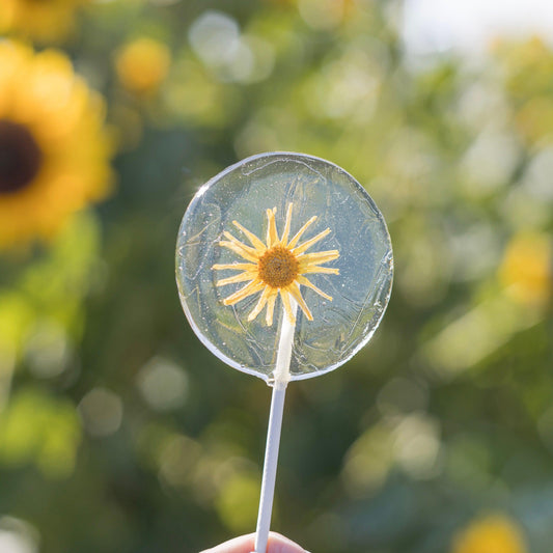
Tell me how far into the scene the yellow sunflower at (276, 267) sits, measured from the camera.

Depth: 25.3 centimeters.

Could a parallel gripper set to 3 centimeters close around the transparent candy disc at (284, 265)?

No

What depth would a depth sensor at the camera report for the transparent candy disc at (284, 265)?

Depth: 25.3 centimeters.

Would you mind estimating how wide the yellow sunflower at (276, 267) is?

Looks like 2.8 centimeters.

